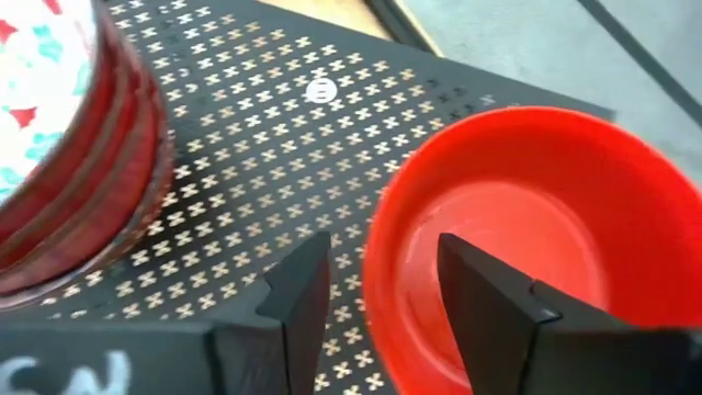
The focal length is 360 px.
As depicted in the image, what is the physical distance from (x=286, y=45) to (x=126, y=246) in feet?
0.461

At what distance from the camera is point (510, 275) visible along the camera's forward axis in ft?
0.251

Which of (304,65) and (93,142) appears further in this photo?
(304,65)

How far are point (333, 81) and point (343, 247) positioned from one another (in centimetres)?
9.6

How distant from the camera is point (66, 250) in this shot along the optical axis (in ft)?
0.373

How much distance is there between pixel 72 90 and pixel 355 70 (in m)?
0.137

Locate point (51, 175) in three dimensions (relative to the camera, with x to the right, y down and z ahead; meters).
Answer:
(-0.078, -0.006, 0.093)

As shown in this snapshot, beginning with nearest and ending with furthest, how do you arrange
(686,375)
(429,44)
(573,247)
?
(686,375) < (573,247) < (429,44)

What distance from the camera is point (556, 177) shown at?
0.534ft

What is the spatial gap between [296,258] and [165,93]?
16.7 centimetres

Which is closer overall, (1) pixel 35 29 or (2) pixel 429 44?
(1) pixel 35 29

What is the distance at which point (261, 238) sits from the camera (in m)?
0.184

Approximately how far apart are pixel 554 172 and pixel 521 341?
12.3 centimetres

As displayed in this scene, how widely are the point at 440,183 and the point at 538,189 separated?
5.0 centimetres

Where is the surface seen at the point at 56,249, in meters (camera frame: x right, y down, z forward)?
(-0.090, 0.016, 0.110)

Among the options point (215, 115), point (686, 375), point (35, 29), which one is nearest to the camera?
point (686, 375)

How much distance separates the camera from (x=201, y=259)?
0.590 ft

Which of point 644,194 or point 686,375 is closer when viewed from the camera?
point 686,375

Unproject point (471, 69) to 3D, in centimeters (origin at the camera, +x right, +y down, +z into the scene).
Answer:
(7.3, -7.6, 21.2)

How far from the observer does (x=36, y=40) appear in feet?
0.448

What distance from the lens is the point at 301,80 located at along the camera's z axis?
0.680 feet

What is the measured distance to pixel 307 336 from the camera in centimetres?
7.6

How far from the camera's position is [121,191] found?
0.120m
